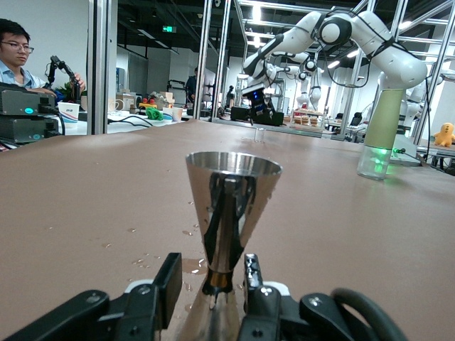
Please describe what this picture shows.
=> A gripper is positioned at a shiny metal double-ended cup on a brown table with scattered droplets, while white robot arms, metal framing and a person wearing glasses appear in the background.
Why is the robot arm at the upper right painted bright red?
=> It is white, not red.
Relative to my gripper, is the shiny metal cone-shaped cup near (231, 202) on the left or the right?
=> right
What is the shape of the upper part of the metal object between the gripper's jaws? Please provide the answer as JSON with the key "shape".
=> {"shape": "cone"}
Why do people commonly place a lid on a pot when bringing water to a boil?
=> A lid traps heat, so the water boils sooner.
